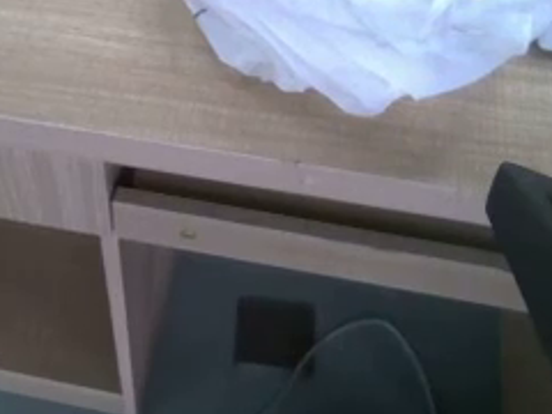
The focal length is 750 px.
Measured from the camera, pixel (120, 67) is 45.6 centimetres away.
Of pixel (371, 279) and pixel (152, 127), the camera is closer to pixel (152, 127).
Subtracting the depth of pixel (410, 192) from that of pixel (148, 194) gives 7.5 centimetres.
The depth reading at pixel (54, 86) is 44.1 centimetres.
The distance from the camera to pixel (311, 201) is 53.1 centimetres.
